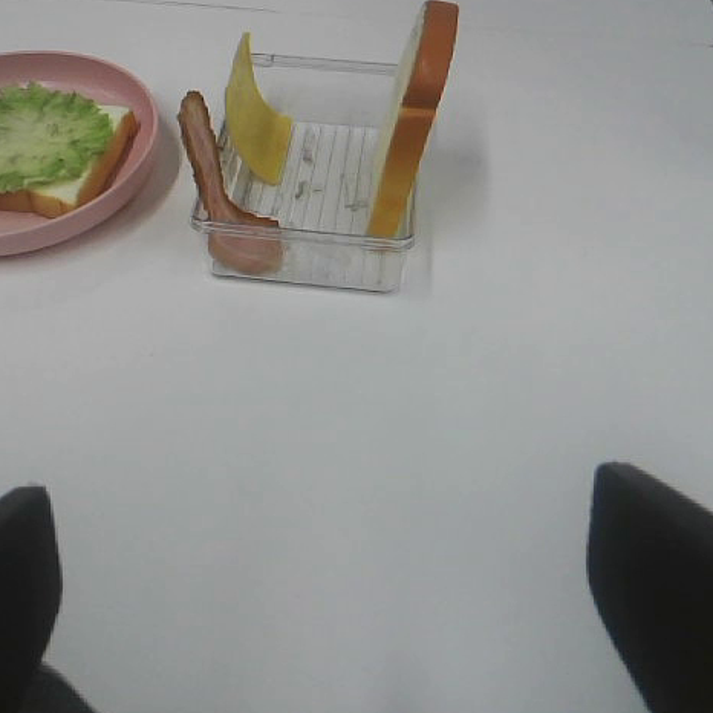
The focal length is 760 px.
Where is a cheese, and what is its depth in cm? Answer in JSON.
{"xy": [254, 121], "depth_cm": 54.3}
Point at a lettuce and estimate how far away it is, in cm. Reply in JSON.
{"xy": [22, 135], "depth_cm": 52.7}
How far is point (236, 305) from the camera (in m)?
0.47
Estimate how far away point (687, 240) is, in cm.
51.1
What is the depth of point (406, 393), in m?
0.43
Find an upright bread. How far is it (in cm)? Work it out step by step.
Pixel: (412, 121)
Endpoints: (391, 114), (431, 124)
Span in pixels = √((431 - 391)² + (124 - 114)²) = 41 px
Real span ≈ 2.3 cm
Distance = focal length × real span / span in pixels = 760 × 2.3 / 41 = 42.6 cm
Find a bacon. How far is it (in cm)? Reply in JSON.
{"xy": [214, 188], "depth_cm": 45.5}
